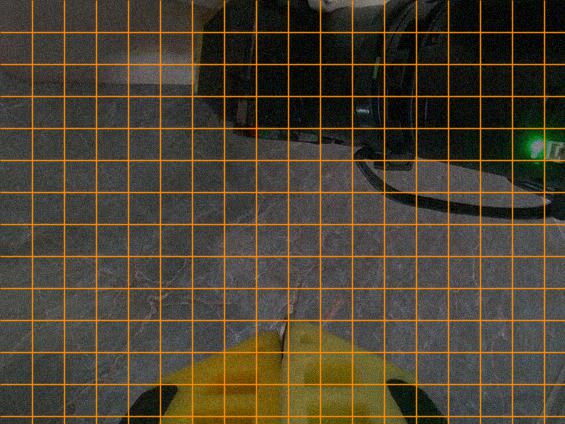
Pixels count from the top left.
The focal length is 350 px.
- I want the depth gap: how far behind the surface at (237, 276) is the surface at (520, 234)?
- about 265 millimetres
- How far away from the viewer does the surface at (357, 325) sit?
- about 255 millimetres
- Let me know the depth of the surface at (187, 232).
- about 208 millimetres
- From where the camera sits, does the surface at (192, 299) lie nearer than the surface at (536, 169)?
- nope
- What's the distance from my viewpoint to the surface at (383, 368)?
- about 67 millimetres
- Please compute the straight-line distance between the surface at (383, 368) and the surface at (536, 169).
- about 74 millimetres
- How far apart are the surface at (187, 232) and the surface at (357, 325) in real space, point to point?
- about 141 millimetres
